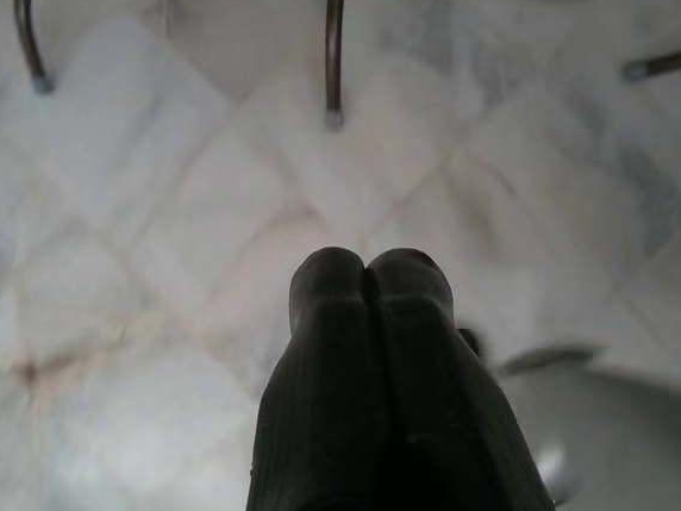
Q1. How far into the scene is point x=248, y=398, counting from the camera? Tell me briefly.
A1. Estimated at 65.0 cm.

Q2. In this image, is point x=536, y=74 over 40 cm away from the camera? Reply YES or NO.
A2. YES

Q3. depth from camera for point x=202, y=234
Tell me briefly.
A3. 67.3 cm.

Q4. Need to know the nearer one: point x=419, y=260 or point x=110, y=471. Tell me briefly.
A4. I'd say point x=419, y=260.

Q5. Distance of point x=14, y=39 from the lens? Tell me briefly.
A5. Maybe 73.5 cm.

